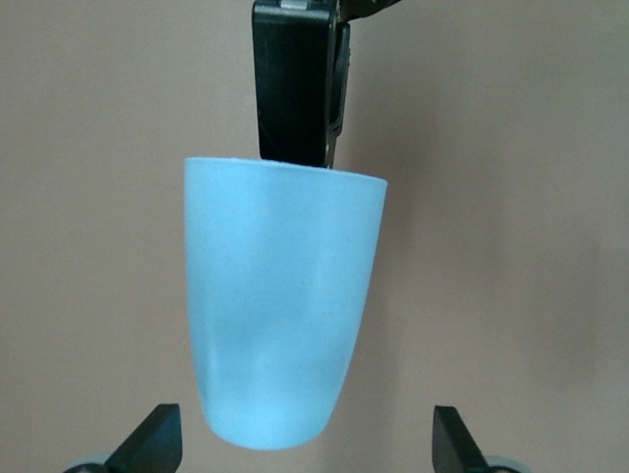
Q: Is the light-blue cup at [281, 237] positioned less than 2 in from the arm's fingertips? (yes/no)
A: no
